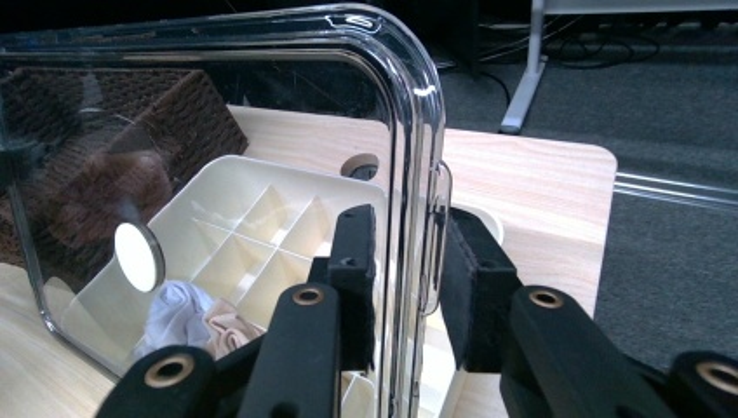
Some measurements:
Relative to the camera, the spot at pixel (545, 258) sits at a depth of 1.0 ft.
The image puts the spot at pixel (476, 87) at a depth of 5.3 ft.
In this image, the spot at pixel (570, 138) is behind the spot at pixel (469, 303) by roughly 4.1 ft.
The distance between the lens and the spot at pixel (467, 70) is 5.4 ft.
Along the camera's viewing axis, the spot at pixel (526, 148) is 1.3 ft out.
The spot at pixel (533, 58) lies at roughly 4.9 ft from the camera.
